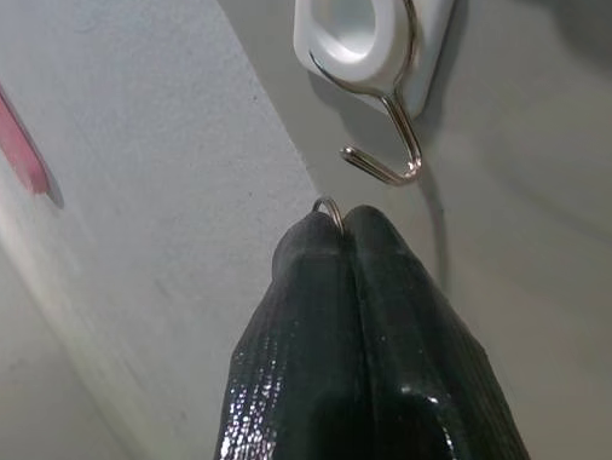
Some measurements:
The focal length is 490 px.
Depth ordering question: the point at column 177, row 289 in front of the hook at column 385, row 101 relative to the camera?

nope

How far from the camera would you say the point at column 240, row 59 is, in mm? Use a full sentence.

From the viewpoint of this photo, the point at column 240, row 59 is 151 mm away.

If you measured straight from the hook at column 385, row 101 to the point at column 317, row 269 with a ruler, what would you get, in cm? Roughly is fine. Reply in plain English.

Straight-line distance, the hook at column 385, row 101 to the point at column 317, row 269: 5 cm.

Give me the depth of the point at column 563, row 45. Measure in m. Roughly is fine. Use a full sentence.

The distance from the camera to the point at column 563, row 45 is 0.08 m.

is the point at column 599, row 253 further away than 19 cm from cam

nope

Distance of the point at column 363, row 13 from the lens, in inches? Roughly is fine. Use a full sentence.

From the viewpoint of this photo, the point at column 363, row 13 is 4 in away.

